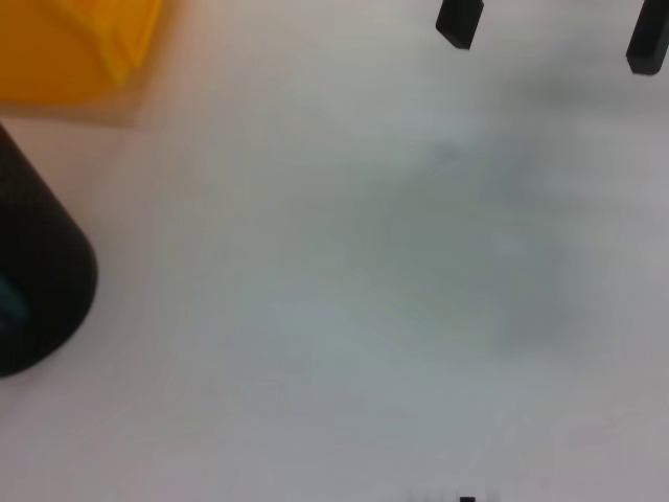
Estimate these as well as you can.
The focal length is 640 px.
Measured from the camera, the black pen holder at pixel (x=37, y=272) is 9.0 inches away.
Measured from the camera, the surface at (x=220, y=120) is 12.2 inches away.
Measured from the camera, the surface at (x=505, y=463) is 9.0 inches away.
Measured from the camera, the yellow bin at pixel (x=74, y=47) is 10.6 inches away.
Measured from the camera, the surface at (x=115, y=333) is 10.3 inches away.
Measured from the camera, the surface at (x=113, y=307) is 10.5 inches away.
